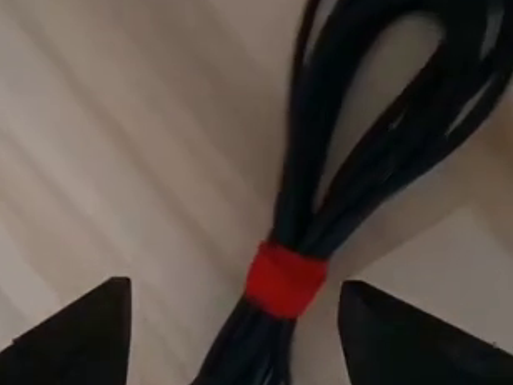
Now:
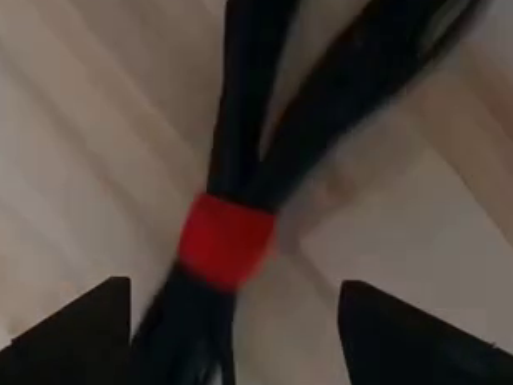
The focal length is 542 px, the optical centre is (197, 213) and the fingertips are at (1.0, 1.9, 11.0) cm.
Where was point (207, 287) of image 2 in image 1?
[268, 318]
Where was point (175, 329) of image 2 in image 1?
[246, 352]
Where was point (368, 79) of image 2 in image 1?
[410, 149]
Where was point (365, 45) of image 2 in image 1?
[404, 119]
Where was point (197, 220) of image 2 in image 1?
[260, 262]
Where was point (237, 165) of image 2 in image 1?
[294, 216]
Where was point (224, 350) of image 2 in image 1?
[282, 371]
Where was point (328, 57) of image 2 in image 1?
[377, 130]
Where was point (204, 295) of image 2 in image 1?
[265, 324]
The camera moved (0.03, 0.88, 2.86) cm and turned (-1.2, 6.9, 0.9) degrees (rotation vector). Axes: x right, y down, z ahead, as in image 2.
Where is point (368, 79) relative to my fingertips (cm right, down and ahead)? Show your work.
Same point in image 1: (410, 149)
Lens distortion: small
Corrected for the turn = (410, 149) rotated by (1.2, -6.9, -0.9) degrees = (337, 137)
Parallax in y = 137 - 79 = 58 px
Pixels from centre = 137 - 213 = -76 px
Depth = (focal length × move down - pixels from centre × move ahead) / parallax = (542 × 0.88 - (-76) × 2.86) / 58 = (476.96 - (-217.36)) / 58 = 694.32 / 58 = 12.0 cm
Right of the camera = (x - centre x) × depth / focal length = (368 - 197) × 12.0 / 542 = 3.8 cm
Down from the camera = (y - centre y) × depth / focal length = (79 - 213) × 12.0 / 542 = -3.0 cm
Offset = (right, down, depth) - fingertips = (3.8, -3.0, 12.0) - (1.0, 1.9, 11.0) = (2.8, -4.9, 1.0) cm
Between the fingers? no
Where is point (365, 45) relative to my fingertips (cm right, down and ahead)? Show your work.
Same point in image 1: (404, 119)
Lens distortion: small
Corrected for the turn = (404, 119) rotated by (1.2, -6.9, -0.9) degrees = (331, 108)
Parallax in y = 108 - 45 = 63 px
Pixels from centre = 108 - 213 = -105 px
Depth = (focal length × move down - pixels from centre × move ahead) / parallax = (542 × 0.88 - (-105) × 2.86) / 63 = (476.96 - (-300.3)) / 63 = 777.26 / 63 = 12.3 cm
Right of the camera = (x - centre x) × depth / focal length = (365 - 197) × 12.3 / 542 = 3.8 cm
Down from the camera = (y - centre y) × depth / focal length = (45 - 213) × 12.3 / 542 = -3.8 cm
Offset = (right, down, depth) - fingertips = (3.8, -3.8, 12.3) - (1.0, 1.9, 11.0) = (2.8, -5.7, 1.3) cm
Between the fingers? no
